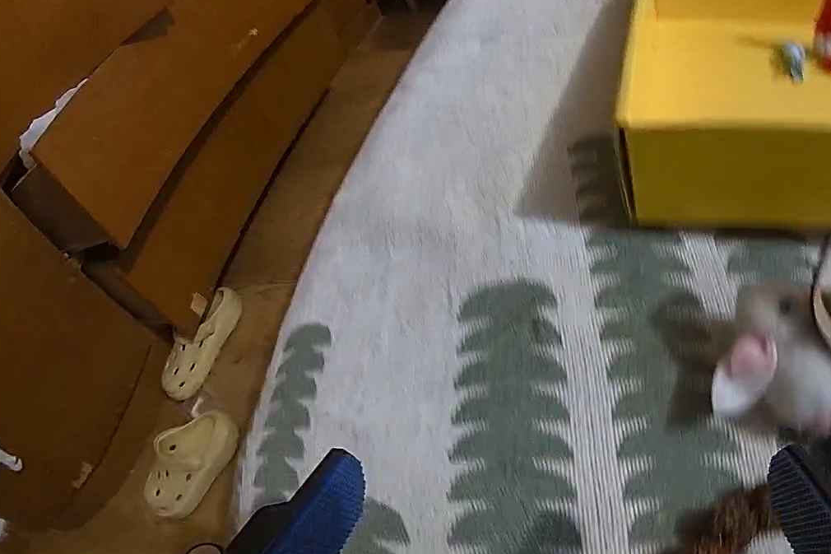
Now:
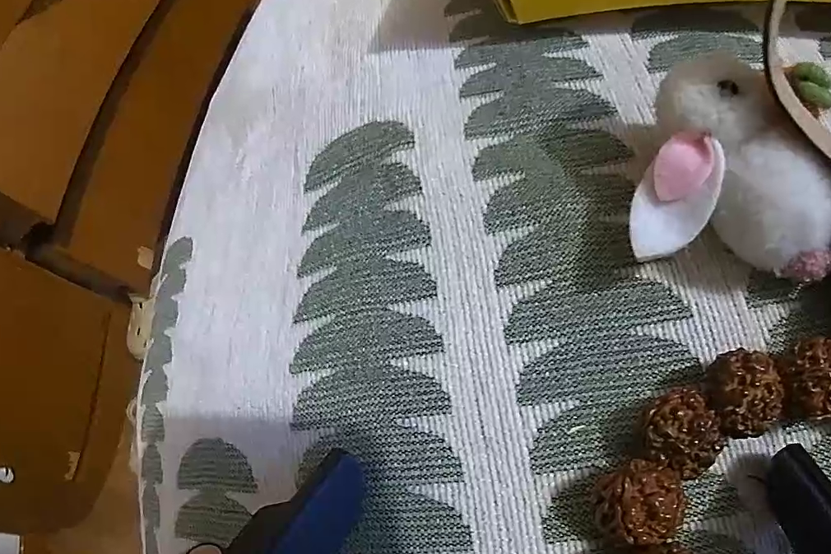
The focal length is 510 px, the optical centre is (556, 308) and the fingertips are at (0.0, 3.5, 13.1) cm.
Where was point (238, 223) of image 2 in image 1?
[387, 328]
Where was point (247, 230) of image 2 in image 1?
[398, 337]
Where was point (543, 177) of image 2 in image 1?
[649, 346]
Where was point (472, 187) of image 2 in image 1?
[599, 346]
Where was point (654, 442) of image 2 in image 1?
[716, 528]
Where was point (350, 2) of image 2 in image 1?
[492, 160]
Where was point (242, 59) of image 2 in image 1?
[379, 178]
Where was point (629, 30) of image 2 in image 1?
[714, 234]
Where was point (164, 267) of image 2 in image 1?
[287, 341]
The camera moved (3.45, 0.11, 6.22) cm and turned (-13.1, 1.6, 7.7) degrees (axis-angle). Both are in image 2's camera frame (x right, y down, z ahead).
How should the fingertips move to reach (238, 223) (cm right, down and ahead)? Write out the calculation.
Match in image 1: (387, 328)
Lens distortion: too large to triangulate
Estimated depth ≈ 16.7 cm
Right of the camera ≈ -12.3 cm
Down from the camera ≈ -3.3 cm
Offset = (right, down, depth) - fingertips = (-12.3, -3.3, 16.7) - (0.0, 3.5, 13.1) = (-12.3, -6.8, 3.6) cm
Between the fingers? no
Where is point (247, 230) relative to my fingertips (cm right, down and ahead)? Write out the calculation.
Match in image 1: (398, 337)
Lens distortion: too large to triangulate
Estimated depth ≈ 16.3 cm
Right of the camera ≈ -11.5 cm
Down from the camera ≈ -2.9 cm
Offset = (right, down, depth) - fingertips = (-11.5, -2.9, 16.3) - (0.0, 3.5, 13.1) = (-11.5, -6.4, 3.2) cm
Between the fingers? no
